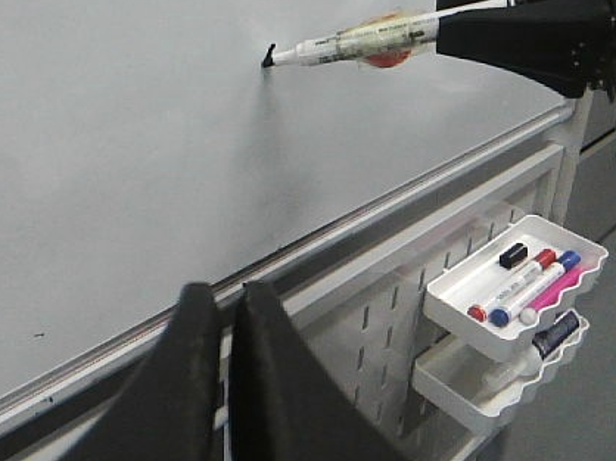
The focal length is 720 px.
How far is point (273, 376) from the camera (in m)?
0.084
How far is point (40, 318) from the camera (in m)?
0.346
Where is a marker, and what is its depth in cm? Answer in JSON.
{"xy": [397, 36], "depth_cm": 37.0}
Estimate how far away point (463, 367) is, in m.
0.676
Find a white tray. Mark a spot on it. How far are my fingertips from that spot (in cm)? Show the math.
Where the fingertips would meet: at (227, 334), depth ~ 11.6 cm
White tray: at (453, 290), depth ~ 65.2 cm
Forward = object depth - fingertip depth = 65.2 - 11.6 = 53.6 cm
Right of the fingertips ~ 20.0 cm
Down from the fingertips ~ 11.2 cm
Straight-line distance = sqrt(forward**2 + right**2 + down**2) = sqrt(53.6**2 + 20.0**2 + 11.2**2) = 58.3 cm
